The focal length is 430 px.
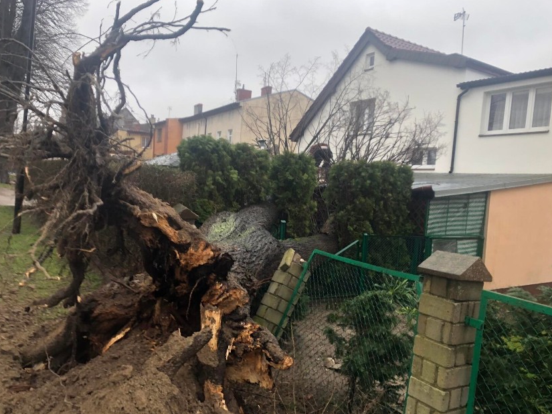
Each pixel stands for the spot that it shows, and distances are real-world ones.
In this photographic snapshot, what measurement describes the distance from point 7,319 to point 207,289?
7.25 feet

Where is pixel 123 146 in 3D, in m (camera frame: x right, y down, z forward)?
(-1.35, -0.54, 3.83)

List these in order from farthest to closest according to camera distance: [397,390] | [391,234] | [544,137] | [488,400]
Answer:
[544,137]
[391,234]
[397,390]
[488,400]

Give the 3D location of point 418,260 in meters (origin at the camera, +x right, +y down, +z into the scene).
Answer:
(2.49, 0.94, 7.57)

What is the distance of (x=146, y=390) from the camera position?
307 centimetres

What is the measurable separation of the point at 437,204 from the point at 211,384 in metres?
5.91

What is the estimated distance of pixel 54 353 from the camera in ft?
12.7

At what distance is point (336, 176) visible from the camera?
786 cm

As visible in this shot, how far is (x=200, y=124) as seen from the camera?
30.8m

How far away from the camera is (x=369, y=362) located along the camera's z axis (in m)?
3.62

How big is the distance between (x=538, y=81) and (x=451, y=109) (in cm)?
275

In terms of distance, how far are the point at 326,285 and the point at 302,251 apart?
1.21 metres

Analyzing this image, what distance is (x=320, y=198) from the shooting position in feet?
31.3

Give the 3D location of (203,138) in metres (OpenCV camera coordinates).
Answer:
(-1.36, -1.28, 8.14)

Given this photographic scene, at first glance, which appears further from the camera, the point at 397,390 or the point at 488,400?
the point at 397,390

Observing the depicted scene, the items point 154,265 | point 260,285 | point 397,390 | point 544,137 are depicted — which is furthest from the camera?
point 544,137

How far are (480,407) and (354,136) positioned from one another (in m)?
9.65

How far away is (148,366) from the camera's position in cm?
331

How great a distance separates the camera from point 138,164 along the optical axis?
387 centimetres

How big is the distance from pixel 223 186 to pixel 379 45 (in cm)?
1148

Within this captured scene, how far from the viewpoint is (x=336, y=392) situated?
4.10 m

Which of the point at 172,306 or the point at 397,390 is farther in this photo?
the point at 172,306
